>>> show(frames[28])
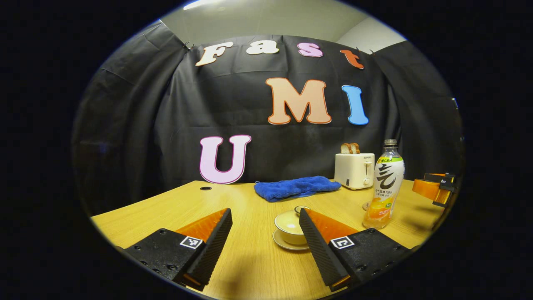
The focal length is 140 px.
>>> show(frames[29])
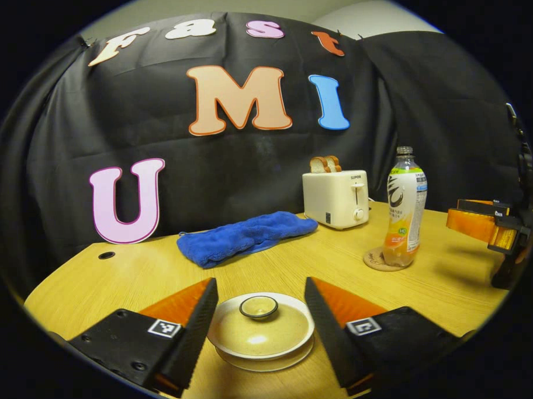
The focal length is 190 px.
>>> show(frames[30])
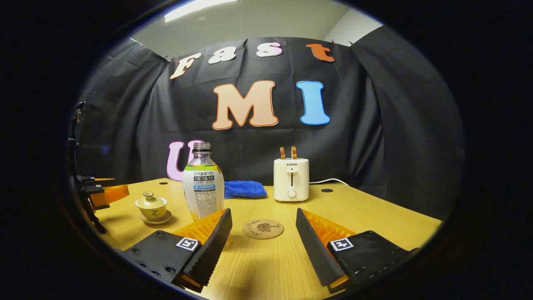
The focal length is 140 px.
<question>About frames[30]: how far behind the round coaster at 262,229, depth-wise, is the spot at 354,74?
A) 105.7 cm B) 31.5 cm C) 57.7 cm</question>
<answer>B</answer>
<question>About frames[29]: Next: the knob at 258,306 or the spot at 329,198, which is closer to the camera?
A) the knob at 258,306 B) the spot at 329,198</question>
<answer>A</answer>
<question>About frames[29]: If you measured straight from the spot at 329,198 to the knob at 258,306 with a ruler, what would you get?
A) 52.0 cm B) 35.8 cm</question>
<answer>B</answer>
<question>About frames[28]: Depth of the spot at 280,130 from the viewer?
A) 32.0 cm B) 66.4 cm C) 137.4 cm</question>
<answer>B</answer>
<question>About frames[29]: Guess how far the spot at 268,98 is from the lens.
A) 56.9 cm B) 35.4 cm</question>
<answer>A</answer>
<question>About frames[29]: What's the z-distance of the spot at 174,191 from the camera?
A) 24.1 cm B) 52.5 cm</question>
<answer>B</answer>
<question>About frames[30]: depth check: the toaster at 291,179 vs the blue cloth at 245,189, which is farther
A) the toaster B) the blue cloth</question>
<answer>B</answer>
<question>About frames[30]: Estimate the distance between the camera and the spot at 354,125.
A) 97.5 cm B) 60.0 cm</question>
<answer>B</answer>
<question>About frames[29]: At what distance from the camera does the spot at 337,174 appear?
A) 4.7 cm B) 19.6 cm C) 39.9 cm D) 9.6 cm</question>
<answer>C</answer>
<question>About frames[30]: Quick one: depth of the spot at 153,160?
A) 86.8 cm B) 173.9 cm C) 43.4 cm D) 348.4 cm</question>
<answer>A</answer>
